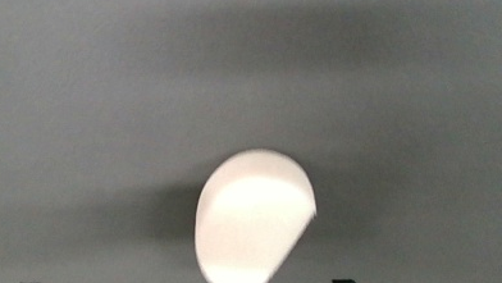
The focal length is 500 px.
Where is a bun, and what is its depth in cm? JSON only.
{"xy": [252, 223], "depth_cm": 21.3}
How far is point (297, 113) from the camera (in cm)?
23.0
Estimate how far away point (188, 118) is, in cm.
23.2
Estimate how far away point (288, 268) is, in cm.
25.9
